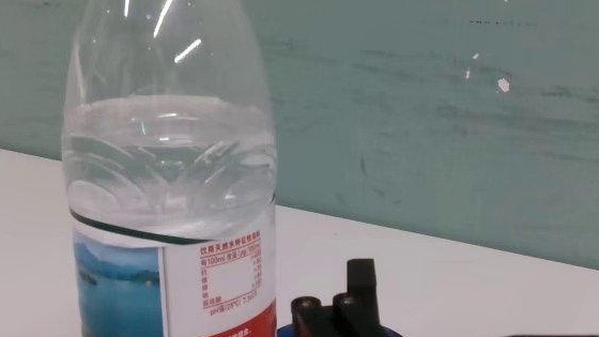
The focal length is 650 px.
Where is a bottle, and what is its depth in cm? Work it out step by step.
Position in the image: (171, 233)
Endpoints: (63, 171), (275, 169)
Span in the image = √((275 - 63)² + (171 - 169)²) = 212 px
Physical span ≈ 6.1 cm
Depth = focal length · physical span / span in the image = 650 · 6.1 / 212 = 18.7 cm
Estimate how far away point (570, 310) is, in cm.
40.2
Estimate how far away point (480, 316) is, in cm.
39.4
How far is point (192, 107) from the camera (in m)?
0.18
